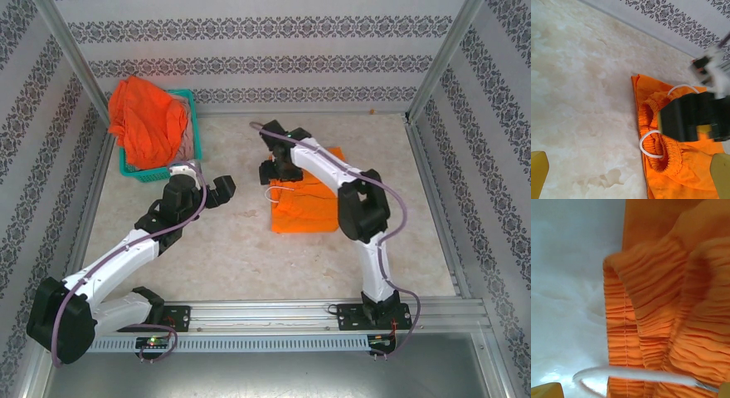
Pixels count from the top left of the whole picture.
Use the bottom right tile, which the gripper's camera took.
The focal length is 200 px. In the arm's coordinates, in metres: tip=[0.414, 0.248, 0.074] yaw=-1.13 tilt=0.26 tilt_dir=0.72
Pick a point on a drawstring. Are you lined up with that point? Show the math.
Drawstring: pixel (629, 376)
Spot straight below the gripper: (645, 354)
Error right in the image ≈ -0.009 m
Error up in the image ≈ -0.008 m
Image right, in the arm's axes = (cos(yaw), sin(yaw)) = (cos(-1.13), sin(-1.13)) = (0.427, -0.904)
Image up, in the arm's axes = (-sin(yaw), cos(yaw)) = (0.904, 0.427)
Move = error right × image right + error up × image up = -0.009 × (0.427, -0.904) + (-0.008) × (0.904, 0.427) = (-0.011, 0.005) m
Goal = tip + move = (0.414, 0.248) + (-0.011, 0.005) = (0.403, 0.253) m
Distance to move = √((-0.011)² + 0.005²) = 0.012 m
Lined up (within 0.02 m)? 0.012 < 0.02, so yes
